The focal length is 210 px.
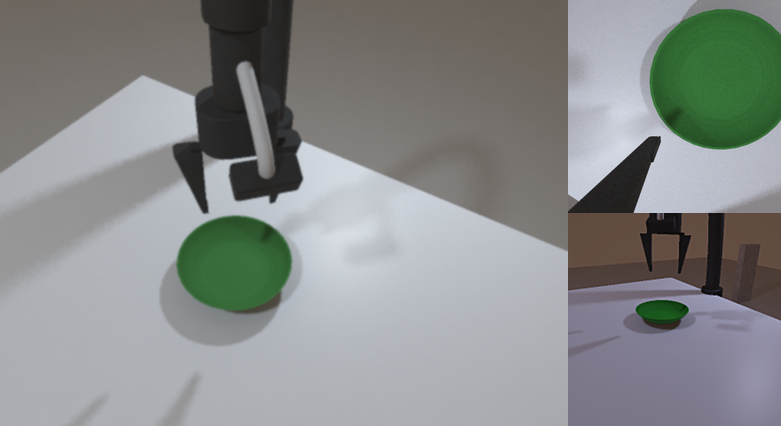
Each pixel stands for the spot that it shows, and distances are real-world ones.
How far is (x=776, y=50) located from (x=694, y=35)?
88 millimetres

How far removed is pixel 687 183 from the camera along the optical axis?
321mm

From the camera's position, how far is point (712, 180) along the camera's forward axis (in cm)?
31.2

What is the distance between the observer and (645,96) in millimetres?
274

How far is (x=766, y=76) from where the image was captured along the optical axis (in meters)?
0.231

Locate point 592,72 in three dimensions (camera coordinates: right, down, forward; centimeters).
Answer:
(-10.0, -4.2, 27.3)

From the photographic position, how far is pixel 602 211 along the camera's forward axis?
0.242ft

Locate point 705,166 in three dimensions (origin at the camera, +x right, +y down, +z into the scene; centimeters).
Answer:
(4.6, 8.9, 30.4)

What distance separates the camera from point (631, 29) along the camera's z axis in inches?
9.61

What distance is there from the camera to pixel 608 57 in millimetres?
261

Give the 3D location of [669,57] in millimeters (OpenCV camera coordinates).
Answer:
(-5, -54, 231)

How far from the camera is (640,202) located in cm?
35.0

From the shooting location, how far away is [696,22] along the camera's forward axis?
20.6cm
